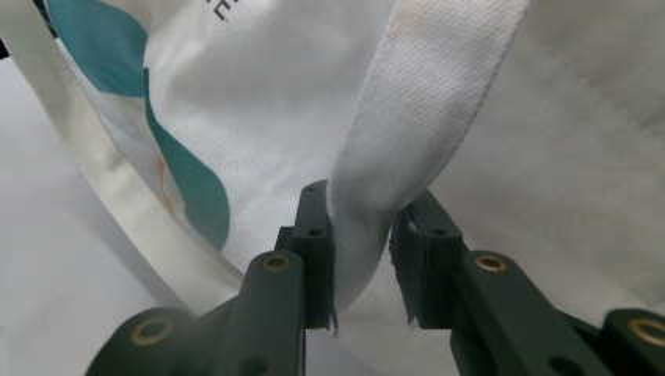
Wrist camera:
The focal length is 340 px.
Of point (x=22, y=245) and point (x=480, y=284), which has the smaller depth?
Point (x=480, y=284), it seems.

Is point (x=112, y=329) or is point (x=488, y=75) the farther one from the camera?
Point (x=112, y=329) is the farther one.

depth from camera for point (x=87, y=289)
Its depth is about 22.3 centimeters.

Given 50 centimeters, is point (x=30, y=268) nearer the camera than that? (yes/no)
Yes

